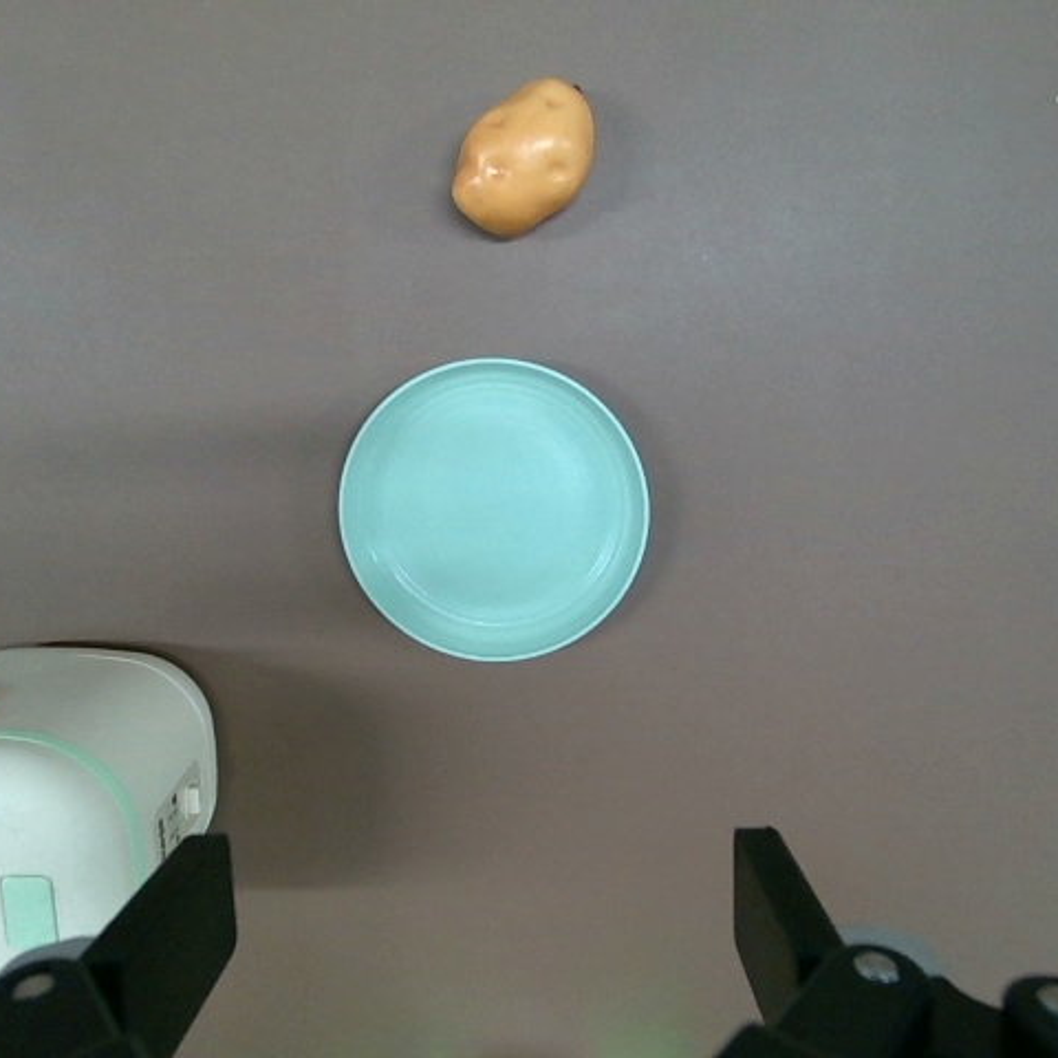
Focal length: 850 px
Suppose the robot spins its wrist half a turn around the camera's viewing axis. Would the cooker then appear right or left of the orange-brown potato?
=> right
If someone wrote a plus sign in front of their answer for the length of the orange-brown potato minus the length of the green plate at pixel <494, 508>, did they err?
=> yes
If objects are stored in an array ordered by image column, with index 0 at the left, which gets index 0: the cooker or the orange-brown potato?
=> the cooker
Holding which one near the lens would still let the robot see more of the scene, the green plate at pixel <494, 508> or the orange-brown potato?
=> the orange-brown potato
